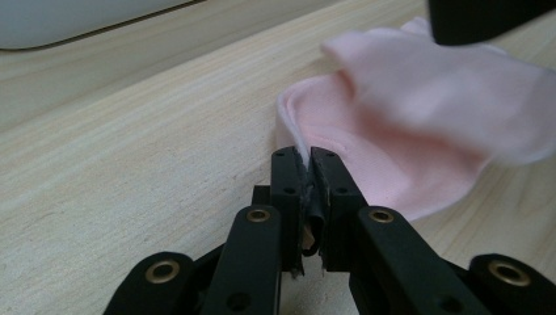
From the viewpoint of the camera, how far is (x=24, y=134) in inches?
4.39

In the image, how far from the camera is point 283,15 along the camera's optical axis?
17.9 centimetres

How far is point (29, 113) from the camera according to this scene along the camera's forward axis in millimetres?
117

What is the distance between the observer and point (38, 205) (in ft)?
0.323

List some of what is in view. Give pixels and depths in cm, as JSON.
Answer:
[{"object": "cloth", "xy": [407, 125], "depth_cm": 12.2}]

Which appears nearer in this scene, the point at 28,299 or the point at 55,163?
the point at 28,299

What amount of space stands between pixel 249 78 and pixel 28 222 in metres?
0.106

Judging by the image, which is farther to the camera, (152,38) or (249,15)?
(249,15)

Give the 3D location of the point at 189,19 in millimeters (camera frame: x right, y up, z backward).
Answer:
(-51, 80, -163)

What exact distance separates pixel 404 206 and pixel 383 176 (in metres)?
0.014

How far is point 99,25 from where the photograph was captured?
14.3 centimetres

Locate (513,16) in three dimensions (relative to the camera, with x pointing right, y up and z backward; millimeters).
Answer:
(54, 32, -64)

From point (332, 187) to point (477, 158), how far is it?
0.290ft

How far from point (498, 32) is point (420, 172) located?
0.059m

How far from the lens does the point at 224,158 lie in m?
0.119

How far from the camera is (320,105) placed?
0.126 meters

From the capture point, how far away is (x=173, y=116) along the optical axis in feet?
0.415

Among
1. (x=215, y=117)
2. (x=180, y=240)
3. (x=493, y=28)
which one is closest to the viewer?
(x=493, y=28)
